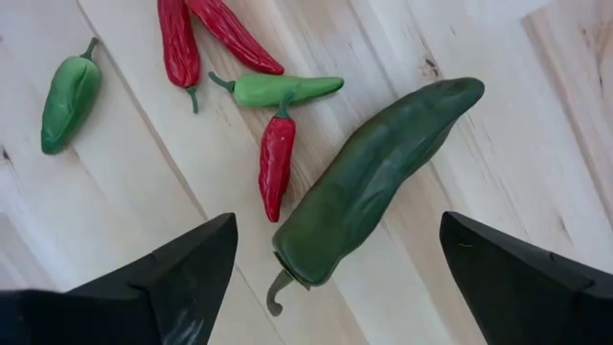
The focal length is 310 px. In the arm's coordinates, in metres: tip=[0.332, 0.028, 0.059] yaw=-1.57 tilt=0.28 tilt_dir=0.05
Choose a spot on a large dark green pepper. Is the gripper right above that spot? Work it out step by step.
Large dark green pepper: at (369, 180)
Where the gripper would land: (336, 209)
Offset right in the image ≈ 0.015 m
Offset up in the image ≈ 0.013 m
Image right, in the arm's axes = (cos(yaw), sin(yaw)) = (cos(-1.57), sin(-1.57)) = (0.001, -1.000)
Image up, in the arm's axes = (-sin(yaw), cos(yaw)) = (1.000, 0.001)
Move = offset right × image right + offset up × image up = 0.015 × (0.001, -1.000) + 0.013 × (1.000, 0.001) = (0.013, -0.015) m
New position = tip + move = (0.332, 0.028) + (0.013, -0.015) = (0.345, 0.013) m
Length of the move = √(0.013² + (-0.015)²) = 0.01985 m
Lined up (within 0.02 m)? 0.01985 < 0.02, so yes
